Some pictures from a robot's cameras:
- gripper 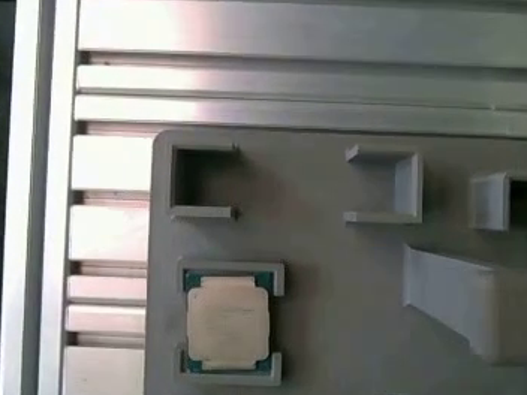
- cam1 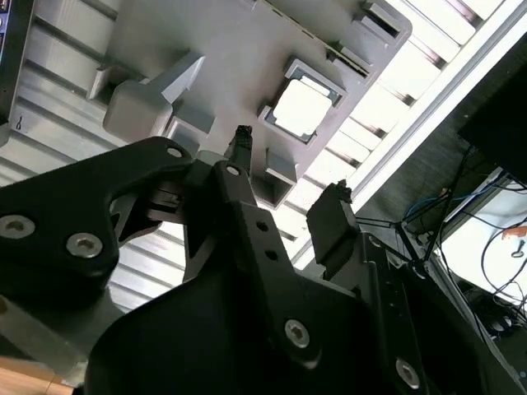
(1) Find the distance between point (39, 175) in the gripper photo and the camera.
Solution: 34.0 centimeters
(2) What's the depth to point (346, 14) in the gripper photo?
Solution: 33.8 centimeters
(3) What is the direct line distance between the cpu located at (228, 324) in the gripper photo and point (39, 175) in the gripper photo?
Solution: 13.8 centimeters
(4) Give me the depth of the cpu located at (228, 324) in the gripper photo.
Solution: 31.2 centimeters
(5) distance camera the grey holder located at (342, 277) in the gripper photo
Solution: 32.9 centimeters
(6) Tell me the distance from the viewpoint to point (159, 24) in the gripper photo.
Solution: 33.9 centimeters
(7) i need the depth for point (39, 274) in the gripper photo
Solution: 34.1 centimeters
